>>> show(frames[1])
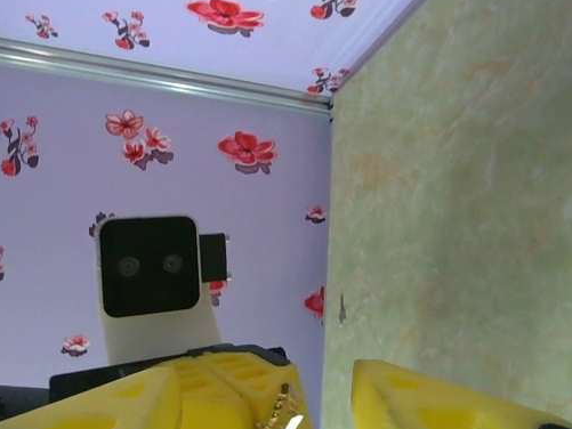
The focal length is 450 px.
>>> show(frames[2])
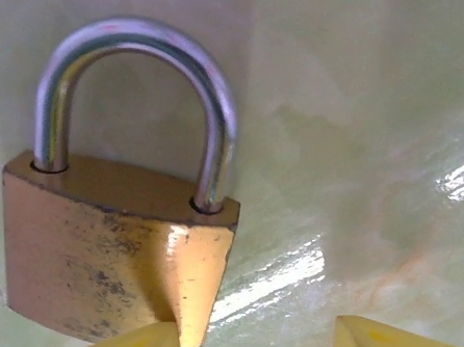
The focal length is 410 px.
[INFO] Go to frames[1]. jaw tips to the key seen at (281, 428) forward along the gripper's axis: 6 mm
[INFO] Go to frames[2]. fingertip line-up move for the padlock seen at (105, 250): 31 mm left, 24 mm up
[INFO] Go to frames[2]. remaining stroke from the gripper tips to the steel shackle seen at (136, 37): 8 mm
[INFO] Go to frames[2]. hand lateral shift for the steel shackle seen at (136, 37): 22 mm left
